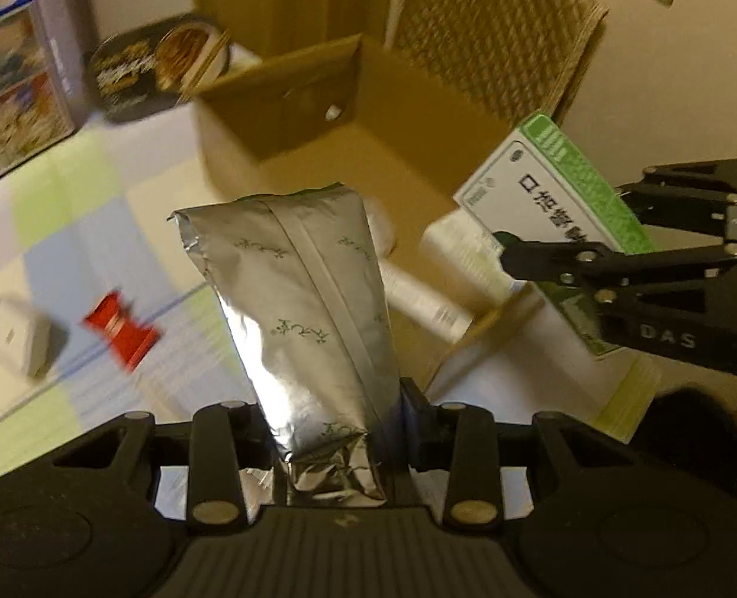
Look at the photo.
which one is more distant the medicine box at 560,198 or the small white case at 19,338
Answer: The small white case
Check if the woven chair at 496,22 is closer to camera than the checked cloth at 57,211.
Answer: Nope
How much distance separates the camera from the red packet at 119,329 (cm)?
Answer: 33.9 centimeters
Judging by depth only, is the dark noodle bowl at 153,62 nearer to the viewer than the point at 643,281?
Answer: Nope
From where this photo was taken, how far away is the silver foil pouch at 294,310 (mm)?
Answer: 121 millimeters
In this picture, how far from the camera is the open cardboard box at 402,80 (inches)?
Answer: 17.1 inches
